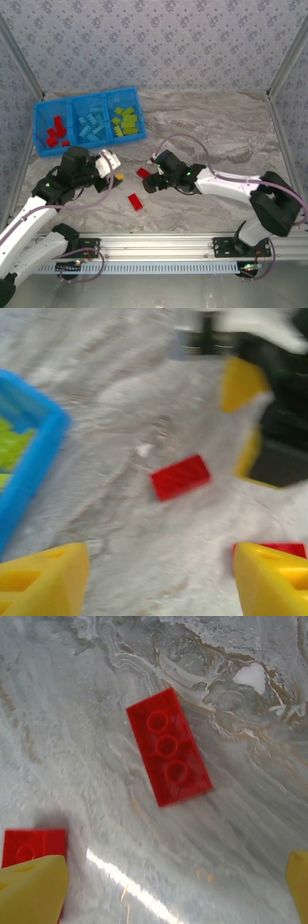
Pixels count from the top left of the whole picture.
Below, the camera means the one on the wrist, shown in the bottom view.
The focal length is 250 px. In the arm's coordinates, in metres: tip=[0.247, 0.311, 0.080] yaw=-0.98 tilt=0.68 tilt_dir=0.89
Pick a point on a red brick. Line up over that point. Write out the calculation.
Red brick: at (32, 846)
Going straight down, the gripper lands at: (201, 847)
Offset right in the image: about -0.102 m
Offset up in the image: about 0.003 m
Image right, in the arm's axes = (cos(yaw), sin(yaw)) = (cos(-0.98), sin(-0.98)) = (0.557, -0.830)
Image up, in the arm's axes = (-sin(yaw), cos(yaw)) = (0.830, 0.557)
Move = offset right * image right + offset up * image up = -0.102 * (0.557, -0.830) + 0.003 * (0.830, 0.557) = (-0.054, 0.086) m
Target = tip + move = (0.247, 0.311) + (-0.054, 0.086) = (0.193, 0.397) m
Distance to move = sqrt((-0.054)^2 + 0.086^2) = 0.102 m
Lined up to begin with (within 0.02 m)? 0.102 >= 0.02, so no
